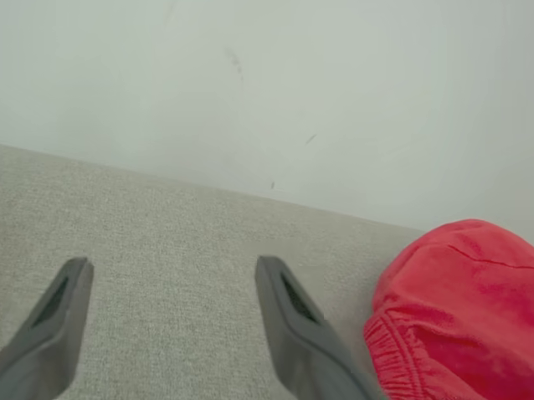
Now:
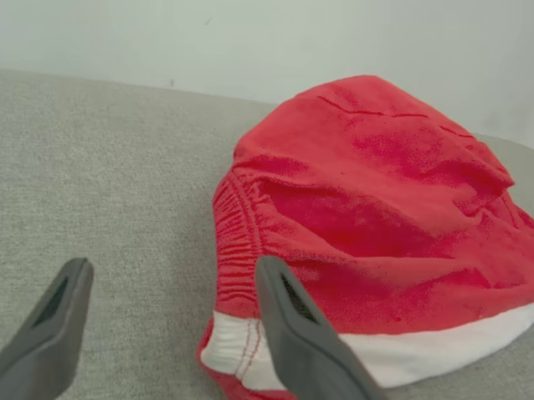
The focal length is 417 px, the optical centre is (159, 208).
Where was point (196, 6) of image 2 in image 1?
[305, 122]
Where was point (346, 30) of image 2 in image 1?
[450, 152]
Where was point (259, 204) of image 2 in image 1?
[415, 349]
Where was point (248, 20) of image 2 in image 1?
[352, 137]
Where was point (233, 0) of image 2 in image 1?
[339, 119]
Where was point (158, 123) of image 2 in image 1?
[286, 240]
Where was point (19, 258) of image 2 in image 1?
[195, 358]
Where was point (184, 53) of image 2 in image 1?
[288, 162]
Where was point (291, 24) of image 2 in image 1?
[394, 143]
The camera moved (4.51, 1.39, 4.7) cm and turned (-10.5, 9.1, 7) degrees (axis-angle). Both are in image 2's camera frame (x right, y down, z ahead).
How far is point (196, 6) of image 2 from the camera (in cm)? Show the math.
Same point in image 1: (305, 122)
Lens distortion: small
Without the rotation = (305, 122) rotated by (10.5, -9.1, -7) degrees = (224, 30)
Disparity in x = 224 − 196 = 28 px
Pixels from centre = 224 − 159 = 65 px
Depth = (focal length × move right − pixels from centre × move ahead) ÷ disparity = (417 × 4.51 − 65 × 4.7) ÷ 28 = (1880.67 − 305.5) ÷ 28 = 1575.17 ÷ 28 = 56.3 cm
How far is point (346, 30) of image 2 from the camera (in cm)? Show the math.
Same point in image 1: (450, 152)
Lens distortion: too large to triangulate
Estimated depth ≈ 63.4 cm
